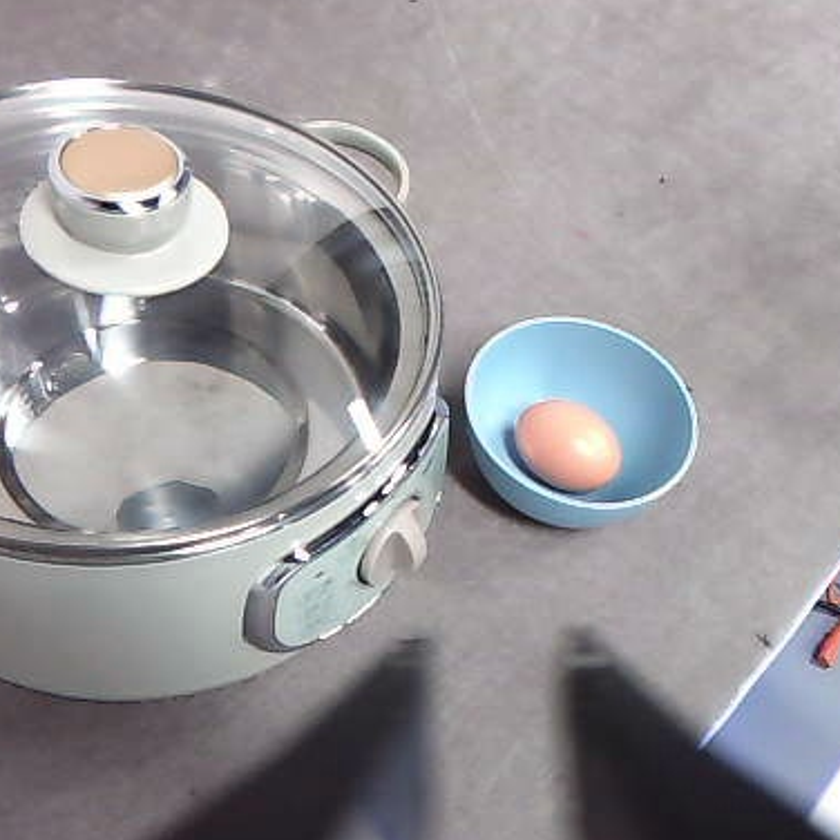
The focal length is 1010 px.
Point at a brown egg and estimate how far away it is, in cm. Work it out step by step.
Location: (570, 443)
Edge pixels: (536, 404), (599, 488)
Span in the image = √((599 - 536)² + (488 - 404)²) = 105 px
True span ≈ 5.4 cm
Distance from the camera = focal length · true span / span in the image = 1010 · 5.4 / 105 = 51.9 cm
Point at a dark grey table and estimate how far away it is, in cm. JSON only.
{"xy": [702, 123], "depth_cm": 74.0}
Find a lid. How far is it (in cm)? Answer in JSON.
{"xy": [101, 342], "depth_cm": 47.2}
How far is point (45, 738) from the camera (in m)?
0.423
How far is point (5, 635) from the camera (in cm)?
36.4
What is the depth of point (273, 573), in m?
0.361
